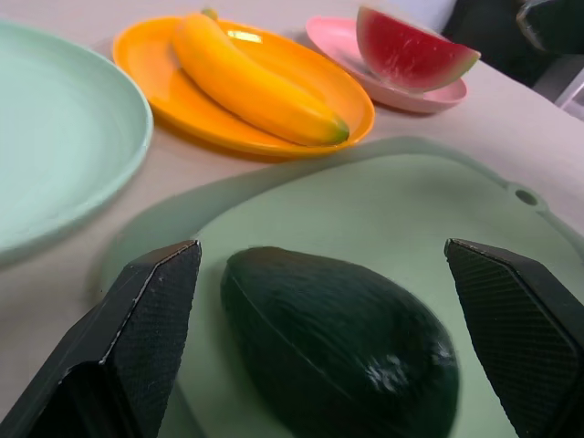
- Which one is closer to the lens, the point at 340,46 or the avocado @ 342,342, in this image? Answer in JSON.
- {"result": "avocado @ 342,342"}
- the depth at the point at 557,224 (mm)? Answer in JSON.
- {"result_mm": 283}
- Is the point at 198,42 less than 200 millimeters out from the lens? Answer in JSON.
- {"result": false}
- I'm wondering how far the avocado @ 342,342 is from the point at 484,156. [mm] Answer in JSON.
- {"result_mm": 314}
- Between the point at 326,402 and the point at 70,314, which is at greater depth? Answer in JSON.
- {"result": "point at 70,314"}
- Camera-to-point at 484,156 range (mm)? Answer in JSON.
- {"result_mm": 342}
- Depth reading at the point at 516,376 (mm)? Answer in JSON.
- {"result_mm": 72}
